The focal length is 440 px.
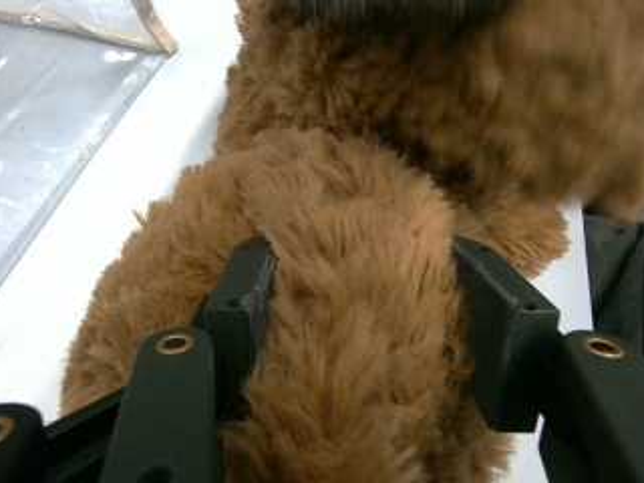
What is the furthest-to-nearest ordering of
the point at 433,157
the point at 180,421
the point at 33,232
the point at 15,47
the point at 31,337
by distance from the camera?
the point at 15,47
the point at 33,232
the point at 31,337
the point at 433,157
the point at 180,421

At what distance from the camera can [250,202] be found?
0.108 meters

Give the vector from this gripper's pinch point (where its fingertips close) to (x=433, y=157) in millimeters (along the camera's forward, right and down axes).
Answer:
(4, 21, -30)

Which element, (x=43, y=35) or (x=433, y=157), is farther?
(x=43, y=35)

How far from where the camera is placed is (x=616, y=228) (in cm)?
37.3

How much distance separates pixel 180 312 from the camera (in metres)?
0.093

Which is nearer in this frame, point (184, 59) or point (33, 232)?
point (33, 232)

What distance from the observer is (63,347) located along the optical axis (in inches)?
7.44

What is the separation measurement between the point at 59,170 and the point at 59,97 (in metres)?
0.057

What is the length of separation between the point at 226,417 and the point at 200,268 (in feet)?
0.118

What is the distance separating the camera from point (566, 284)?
0.213 m

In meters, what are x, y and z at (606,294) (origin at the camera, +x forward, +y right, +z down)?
(0.330, 0.217, 0.041)

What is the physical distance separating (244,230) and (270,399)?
4.4 cm

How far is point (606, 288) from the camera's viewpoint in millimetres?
335

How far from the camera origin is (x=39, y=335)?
19.1 centimetres

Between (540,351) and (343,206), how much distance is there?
0.157 ft

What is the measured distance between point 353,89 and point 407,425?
0.091m

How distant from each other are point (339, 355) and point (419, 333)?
16mm

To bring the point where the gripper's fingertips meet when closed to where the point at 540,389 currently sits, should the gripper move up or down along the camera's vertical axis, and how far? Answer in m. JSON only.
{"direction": "down", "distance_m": 0.018}

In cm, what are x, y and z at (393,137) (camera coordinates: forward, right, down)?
(12.2, 2.0, -2.9)

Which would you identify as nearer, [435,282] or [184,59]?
[435,282]

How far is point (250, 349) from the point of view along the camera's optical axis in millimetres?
74

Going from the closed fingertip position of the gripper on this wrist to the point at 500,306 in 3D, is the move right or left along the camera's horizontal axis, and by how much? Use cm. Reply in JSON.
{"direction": "right", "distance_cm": 2.2}

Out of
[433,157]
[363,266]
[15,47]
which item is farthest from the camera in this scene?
[15,47]

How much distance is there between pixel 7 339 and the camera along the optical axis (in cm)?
19.0

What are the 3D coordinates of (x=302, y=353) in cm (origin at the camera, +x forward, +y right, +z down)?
(7.6, -0.3, 2.0)

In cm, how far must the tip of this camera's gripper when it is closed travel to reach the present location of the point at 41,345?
15.7
